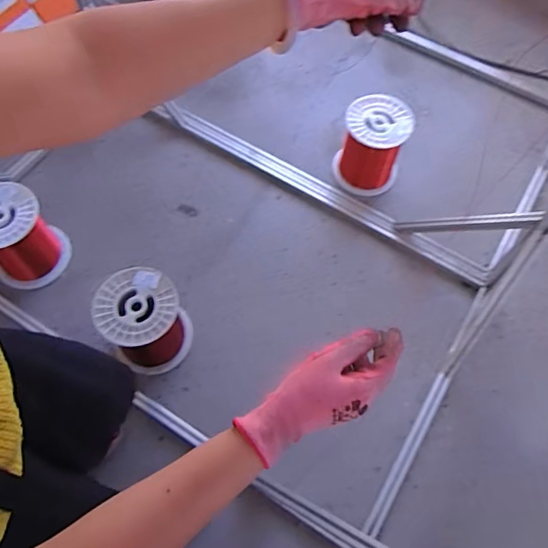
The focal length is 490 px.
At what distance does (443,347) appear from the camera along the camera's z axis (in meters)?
1.322

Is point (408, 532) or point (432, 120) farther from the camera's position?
point (432, 120)

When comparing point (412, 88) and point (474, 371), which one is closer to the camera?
point (474, 371)

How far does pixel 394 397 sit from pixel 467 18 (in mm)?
1439

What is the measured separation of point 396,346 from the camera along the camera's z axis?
0.460m

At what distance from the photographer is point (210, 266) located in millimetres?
1466

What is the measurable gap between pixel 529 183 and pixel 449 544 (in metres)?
1.108

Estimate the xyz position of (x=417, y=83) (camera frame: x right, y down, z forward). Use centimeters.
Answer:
(51.7, -68.9, 177.9)

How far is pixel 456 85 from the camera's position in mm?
1772

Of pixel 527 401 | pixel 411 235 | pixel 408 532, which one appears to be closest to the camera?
pixel 408 532

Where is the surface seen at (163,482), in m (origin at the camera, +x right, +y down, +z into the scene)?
(-0.088, 0.165, 0.391)

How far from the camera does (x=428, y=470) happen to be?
123.0cm

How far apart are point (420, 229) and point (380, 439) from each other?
59.8 centimetres

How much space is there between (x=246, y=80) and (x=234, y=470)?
158.9cm

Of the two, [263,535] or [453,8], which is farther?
[453,8]

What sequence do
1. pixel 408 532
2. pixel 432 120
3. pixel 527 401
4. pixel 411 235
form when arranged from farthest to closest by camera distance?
pixel 432 120 > pixel 411 235 > pixel 527 401 > pixel 408 532

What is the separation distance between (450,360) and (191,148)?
1027mm

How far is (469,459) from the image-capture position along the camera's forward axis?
122.0 centimetres

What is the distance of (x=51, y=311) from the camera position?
1376mm

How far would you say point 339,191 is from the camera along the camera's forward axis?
5.116 ft

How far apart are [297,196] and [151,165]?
0.480 m

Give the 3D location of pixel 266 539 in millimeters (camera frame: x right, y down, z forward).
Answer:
(-19, 647, 1201)

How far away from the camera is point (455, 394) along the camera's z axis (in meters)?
1.320
